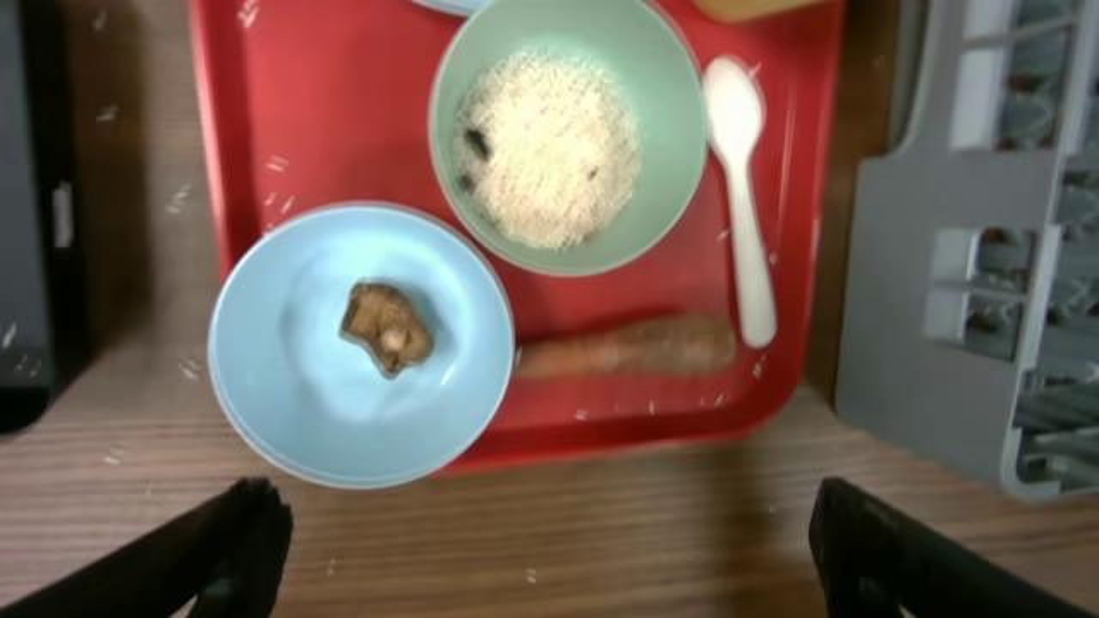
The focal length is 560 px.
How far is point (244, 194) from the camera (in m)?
0.244
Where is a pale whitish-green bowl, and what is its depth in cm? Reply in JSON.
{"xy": [612, 31], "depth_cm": 23.9}
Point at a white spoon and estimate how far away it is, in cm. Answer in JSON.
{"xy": [734, 96], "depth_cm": 28.6}
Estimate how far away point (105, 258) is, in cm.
24.0
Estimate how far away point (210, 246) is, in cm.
24.9
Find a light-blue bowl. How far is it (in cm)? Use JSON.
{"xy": [356, 430], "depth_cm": 26.0}
